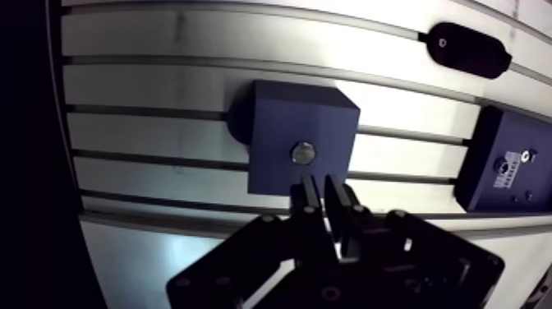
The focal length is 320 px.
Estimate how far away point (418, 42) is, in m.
0.26
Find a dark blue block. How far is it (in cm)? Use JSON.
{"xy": [275, 135], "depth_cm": 22.0}
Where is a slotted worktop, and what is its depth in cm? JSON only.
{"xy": [156, 86], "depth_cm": 27.2}
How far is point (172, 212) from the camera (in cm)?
33.2
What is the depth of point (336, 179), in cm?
16.9
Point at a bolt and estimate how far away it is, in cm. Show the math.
Pixel: (302, 151)
Edge pixels: (291, 153), (315, 153)
Size in pixels = 315 - 291 = 24 px
Actual size ≈ 1.7 cm
Distance = focal length * actual size / size in pixels = 320 * 1.7 / 24 = 22.7 cm
